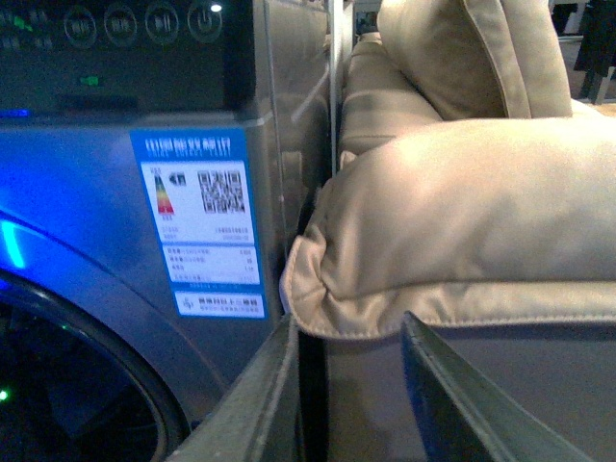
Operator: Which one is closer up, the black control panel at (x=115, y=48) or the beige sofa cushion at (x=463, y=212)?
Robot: black control panel
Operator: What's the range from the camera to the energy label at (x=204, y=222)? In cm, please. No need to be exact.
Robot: 23
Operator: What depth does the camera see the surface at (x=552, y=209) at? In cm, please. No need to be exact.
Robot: 24
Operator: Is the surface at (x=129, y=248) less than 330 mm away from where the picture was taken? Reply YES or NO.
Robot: YES.
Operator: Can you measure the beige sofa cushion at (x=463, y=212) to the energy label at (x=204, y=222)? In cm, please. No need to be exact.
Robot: 16
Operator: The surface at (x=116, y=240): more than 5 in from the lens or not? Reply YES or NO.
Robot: YES.
